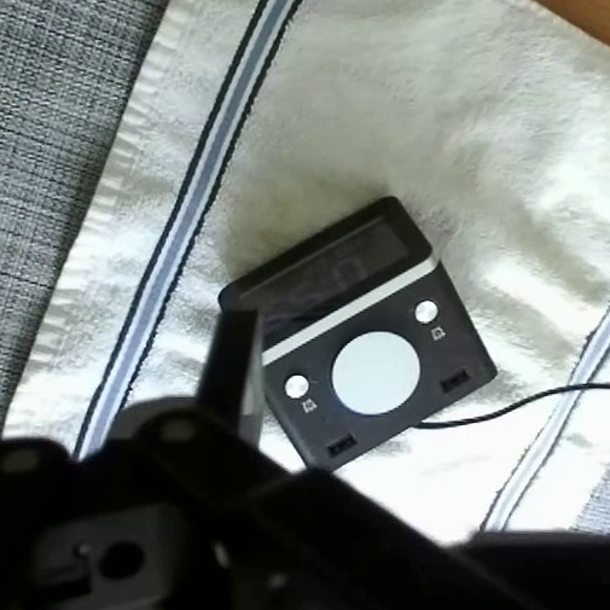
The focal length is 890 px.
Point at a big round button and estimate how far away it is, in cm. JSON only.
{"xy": [377, 372], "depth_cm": 40.0}
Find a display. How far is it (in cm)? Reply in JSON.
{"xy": [333, 271], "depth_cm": 41.1}
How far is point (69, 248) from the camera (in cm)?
42.4
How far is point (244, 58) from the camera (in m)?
0.41
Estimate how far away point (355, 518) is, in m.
0.09
